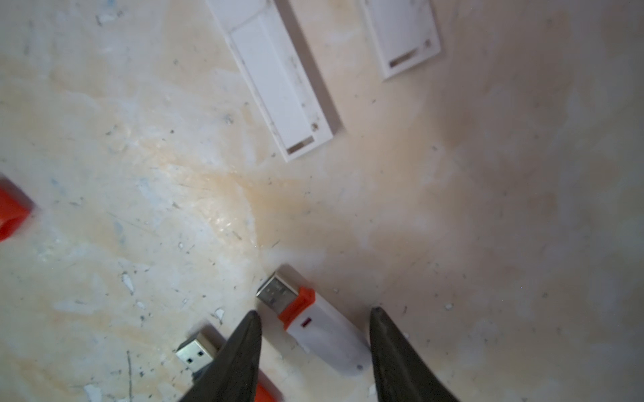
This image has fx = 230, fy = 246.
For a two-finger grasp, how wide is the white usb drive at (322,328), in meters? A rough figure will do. 0.02 m.
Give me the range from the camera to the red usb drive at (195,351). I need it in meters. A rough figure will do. 0.10 m.
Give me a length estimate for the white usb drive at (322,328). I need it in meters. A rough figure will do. 0.06 m.
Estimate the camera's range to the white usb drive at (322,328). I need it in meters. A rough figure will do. 0.09 m.
